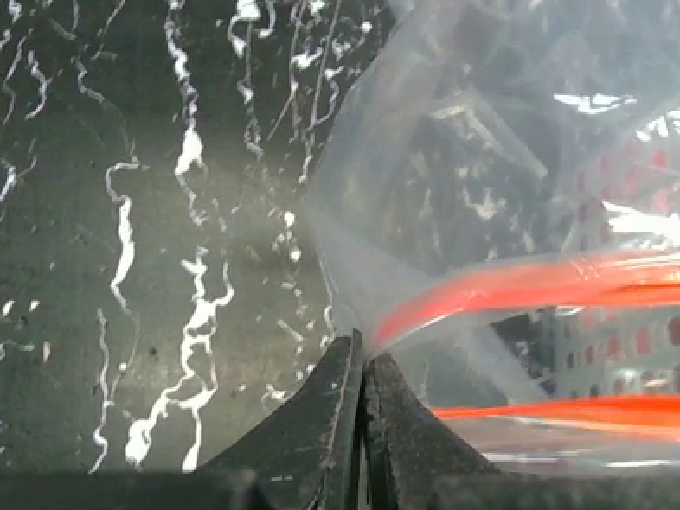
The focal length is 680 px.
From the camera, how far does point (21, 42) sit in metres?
0.384

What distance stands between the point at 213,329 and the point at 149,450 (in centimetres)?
6.9

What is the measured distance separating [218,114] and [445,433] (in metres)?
0.342

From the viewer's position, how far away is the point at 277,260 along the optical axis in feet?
1.275

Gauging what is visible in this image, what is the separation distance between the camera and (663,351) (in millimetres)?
310

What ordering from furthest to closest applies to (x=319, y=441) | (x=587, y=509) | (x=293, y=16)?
(x=293, y=16)
(x=319, y=441)
(x=587, y=509)

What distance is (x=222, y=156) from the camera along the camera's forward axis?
0.398 meters

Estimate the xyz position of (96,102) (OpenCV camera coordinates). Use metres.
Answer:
(-0.136, -0.085, 0.385)

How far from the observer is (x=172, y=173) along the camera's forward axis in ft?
1.266

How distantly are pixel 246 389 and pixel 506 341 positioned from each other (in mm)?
164

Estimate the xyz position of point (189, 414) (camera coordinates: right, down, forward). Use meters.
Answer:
(-0.077, 0.081, 0.348)

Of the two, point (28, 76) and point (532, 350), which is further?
point (532, 350)

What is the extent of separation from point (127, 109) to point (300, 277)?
0.447ft

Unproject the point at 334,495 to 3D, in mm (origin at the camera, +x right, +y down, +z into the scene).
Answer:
(-1, 28, 77)

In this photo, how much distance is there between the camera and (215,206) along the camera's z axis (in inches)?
15.25

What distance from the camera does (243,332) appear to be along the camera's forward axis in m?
0.370

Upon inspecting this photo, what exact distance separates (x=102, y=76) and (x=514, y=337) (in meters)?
0.289

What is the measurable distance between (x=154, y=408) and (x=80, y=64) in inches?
7.78

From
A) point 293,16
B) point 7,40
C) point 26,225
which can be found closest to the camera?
point 26,225

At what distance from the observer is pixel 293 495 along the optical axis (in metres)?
0.071

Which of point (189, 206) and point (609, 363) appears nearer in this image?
point (609, 363)

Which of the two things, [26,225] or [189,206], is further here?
[189,206]

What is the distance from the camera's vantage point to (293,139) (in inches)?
16.36
